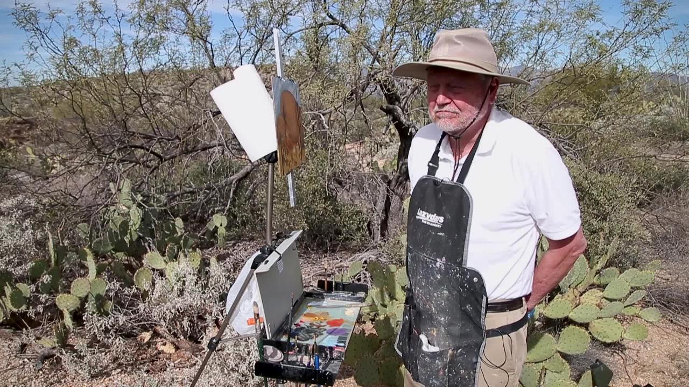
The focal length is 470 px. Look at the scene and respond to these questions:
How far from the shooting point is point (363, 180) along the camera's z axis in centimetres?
499

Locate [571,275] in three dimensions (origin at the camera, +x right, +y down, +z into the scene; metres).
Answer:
(1.68, 0.61, 3.50)

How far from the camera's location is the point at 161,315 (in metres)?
3.52

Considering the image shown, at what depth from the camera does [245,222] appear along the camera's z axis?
532 centimetres

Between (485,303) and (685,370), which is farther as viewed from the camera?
(685,370)

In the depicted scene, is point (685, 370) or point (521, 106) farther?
point (521, 106)

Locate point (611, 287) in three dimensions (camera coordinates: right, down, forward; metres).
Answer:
(1.99, 0.70, 3.53)

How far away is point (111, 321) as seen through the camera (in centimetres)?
339

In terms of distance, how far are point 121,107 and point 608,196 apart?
16.4ft

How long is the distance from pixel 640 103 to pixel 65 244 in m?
5.81

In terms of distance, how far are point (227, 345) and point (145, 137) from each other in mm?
3061

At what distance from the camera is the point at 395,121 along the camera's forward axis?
177 inches

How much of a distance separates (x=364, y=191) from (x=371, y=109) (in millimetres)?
887

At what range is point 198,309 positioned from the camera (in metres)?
3.60

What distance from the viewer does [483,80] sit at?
166 cm

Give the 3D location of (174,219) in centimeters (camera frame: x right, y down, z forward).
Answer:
(-168, 26, 467)

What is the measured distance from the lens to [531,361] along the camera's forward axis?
110 inches

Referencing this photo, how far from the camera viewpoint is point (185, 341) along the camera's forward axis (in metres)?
3.49

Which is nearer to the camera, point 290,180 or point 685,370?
point 290,180

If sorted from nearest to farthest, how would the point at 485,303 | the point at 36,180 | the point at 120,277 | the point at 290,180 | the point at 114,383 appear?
the point at 485,303 < the point at 290,180 < the point at 114,383 < the point at 120,277 < the point at 36,180

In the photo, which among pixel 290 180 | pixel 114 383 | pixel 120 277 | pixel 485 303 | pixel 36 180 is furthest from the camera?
pixel 36 180

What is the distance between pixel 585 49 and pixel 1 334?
5472 mm

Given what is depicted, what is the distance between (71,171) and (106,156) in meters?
0.43
